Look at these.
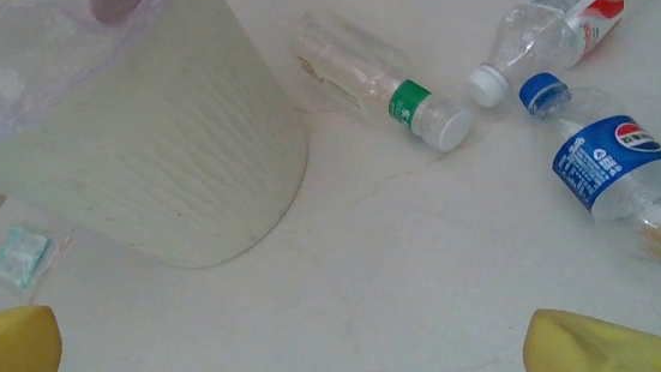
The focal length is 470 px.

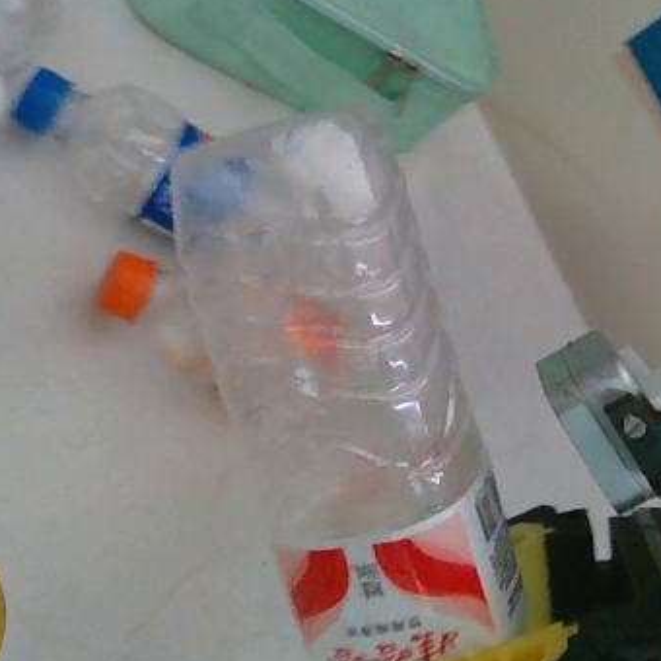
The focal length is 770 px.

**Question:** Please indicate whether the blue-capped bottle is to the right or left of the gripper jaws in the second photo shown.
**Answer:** left

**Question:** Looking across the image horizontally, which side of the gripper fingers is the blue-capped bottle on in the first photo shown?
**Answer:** right

